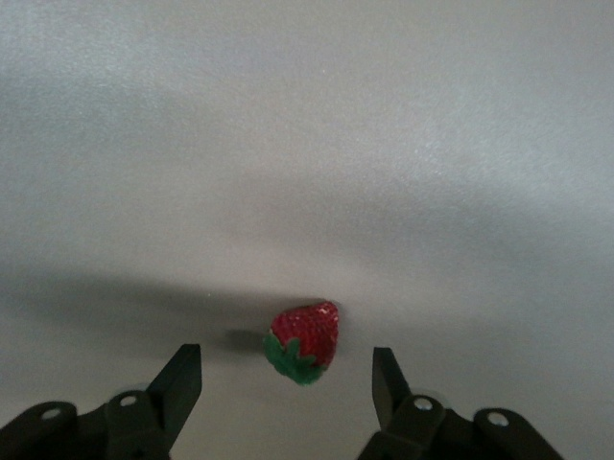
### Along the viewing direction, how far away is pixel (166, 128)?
The distance from the camera to pixel (166, 128) is 14.8cm.

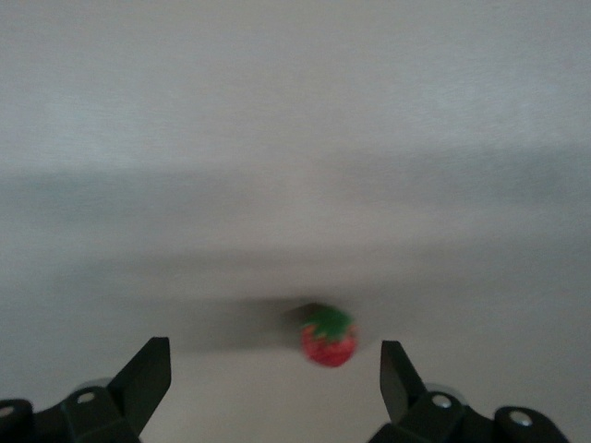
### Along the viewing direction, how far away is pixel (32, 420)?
The distance from the camera to pixel (32, 420) is 10.0cm.

